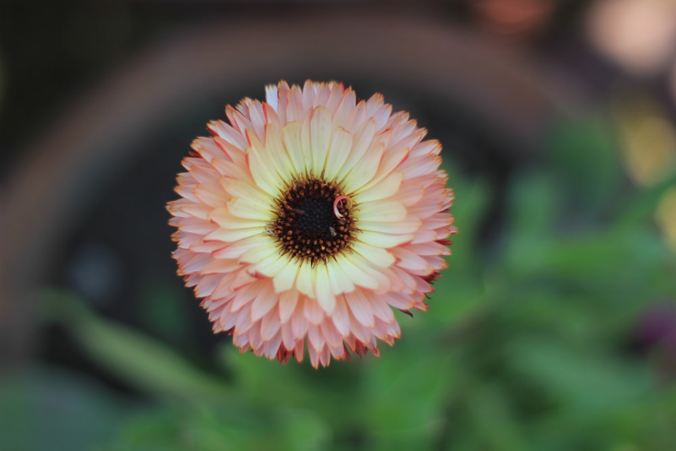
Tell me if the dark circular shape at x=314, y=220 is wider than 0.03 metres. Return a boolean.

False

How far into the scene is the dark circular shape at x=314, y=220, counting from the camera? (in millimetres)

Roughly 250 millimetres

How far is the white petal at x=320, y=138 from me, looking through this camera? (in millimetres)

Roughly 229 millimetres

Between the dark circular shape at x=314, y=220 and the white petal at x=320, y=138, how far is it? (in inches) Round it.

Roughly 1 inch

